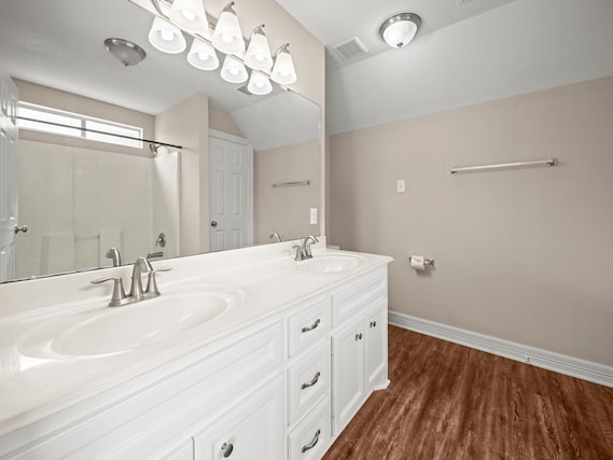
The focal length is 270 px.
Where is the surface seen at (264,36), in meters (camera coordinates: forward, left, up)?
(1.47, 0.23, 1.05)

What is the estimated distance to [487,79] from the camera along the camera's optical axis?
2.05 m

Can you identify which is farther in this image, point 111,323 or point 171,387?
point 111,323

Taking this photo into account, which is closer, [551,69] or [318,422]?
[318,422]

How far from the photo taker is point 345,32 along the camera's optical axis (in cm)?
190

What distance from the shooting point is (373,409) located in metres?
1.56

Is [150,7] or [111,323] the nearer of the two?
[111,323]

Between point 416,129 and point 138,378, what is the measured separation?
2.68 metres

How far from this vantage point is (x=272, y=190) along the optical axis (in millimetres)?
1681

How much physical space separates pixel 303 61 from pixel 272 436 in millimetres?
2084

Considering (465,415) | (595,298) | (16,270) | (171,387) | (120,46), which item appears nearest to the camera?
(171,387)

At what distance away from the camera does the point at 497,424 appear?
1.46m

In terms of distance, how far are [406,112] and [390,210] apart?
908 millimetres

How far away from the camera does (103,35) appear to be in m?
0.95

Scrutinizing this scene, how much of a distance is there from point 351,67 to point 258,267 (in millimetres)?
1879

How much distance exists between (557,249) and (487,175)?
702 mm

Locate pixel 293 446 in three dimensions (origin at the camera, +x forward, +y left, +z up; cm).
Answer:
(101, 5, -81)

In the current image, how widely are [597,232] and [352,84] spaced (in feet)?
6.81

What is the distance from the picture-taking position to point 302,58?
1.86m

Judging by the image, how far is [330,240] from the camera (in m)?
3.18

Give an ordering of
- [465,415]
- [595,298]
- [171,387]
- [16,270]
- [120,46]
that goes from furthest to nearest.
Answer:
[595,298] > [465,415] > [120,46] > [16,270] > [171,387]

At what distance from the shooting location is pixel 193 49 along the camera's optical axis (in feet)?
3.99

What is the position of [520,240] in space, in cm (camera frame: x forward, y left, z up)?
(209, -161, -8)
